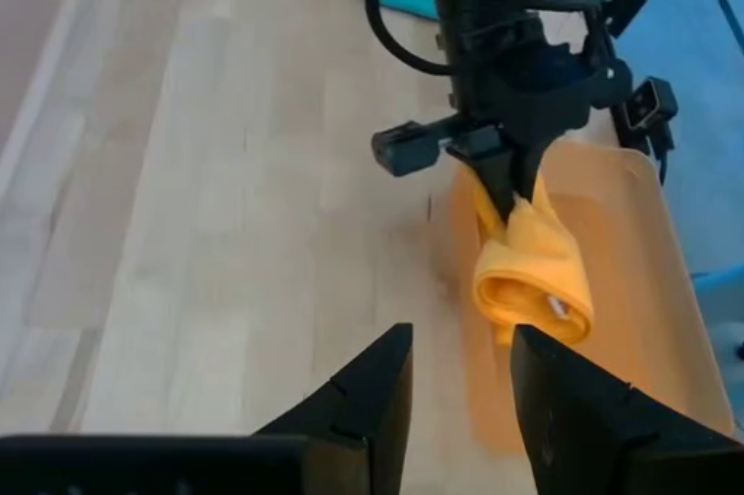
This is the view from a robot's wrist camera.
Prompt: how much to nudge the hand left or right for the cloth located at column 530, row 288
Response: right by 7.2 cm

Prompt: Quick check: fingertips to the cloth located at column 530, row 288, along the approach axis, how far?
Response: about 23.3 cm

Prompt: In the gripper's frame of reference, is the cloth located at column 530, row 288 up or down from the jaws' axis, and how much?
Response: down by 8.2 cm

